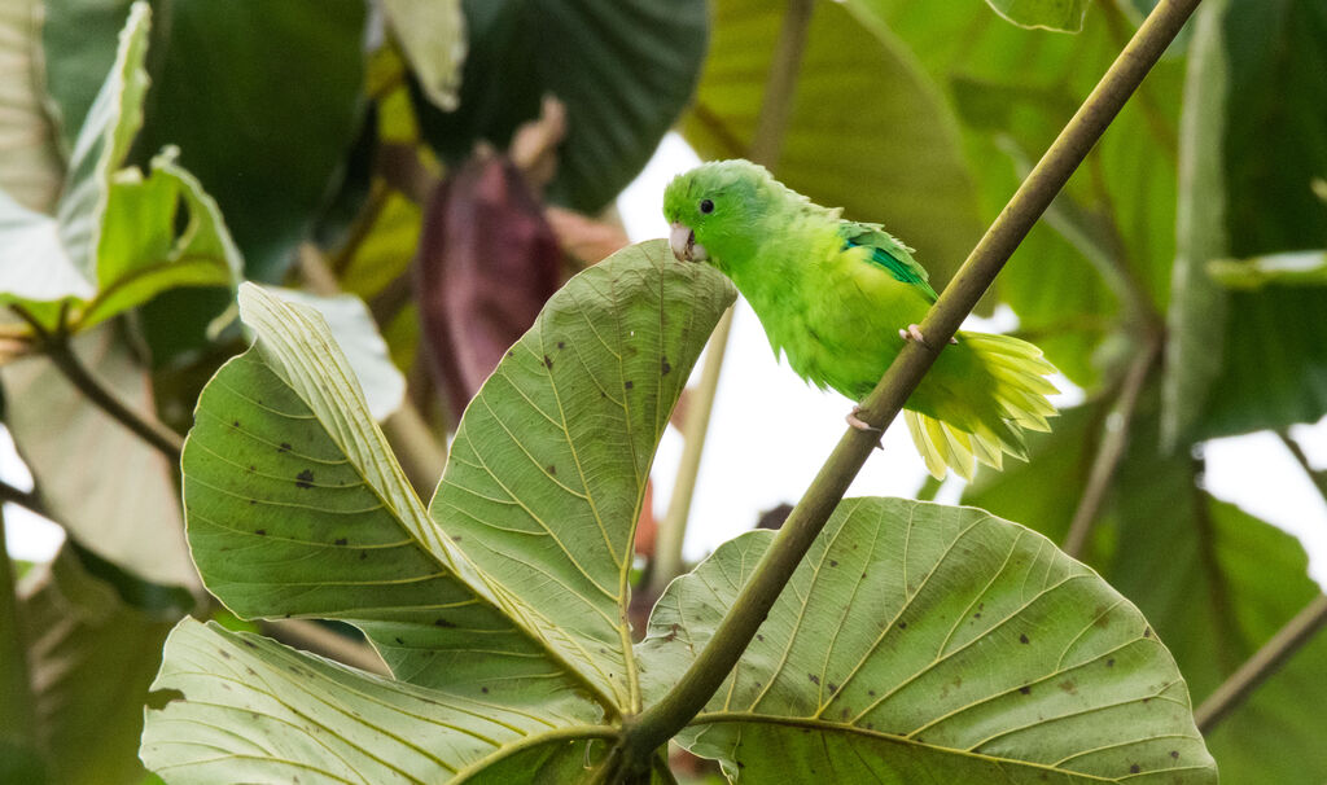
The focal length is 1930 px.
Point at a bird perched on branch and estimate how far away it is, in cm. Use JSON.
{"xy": [858, 312], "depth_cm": 51.7}
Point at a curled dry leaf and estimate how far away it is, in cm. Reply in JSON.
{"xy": [482, 272], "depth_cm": 75.1}
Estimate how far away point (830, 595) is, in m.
0.475
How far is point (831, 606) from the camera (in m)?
0.475
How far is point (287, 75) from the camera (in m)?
0.751
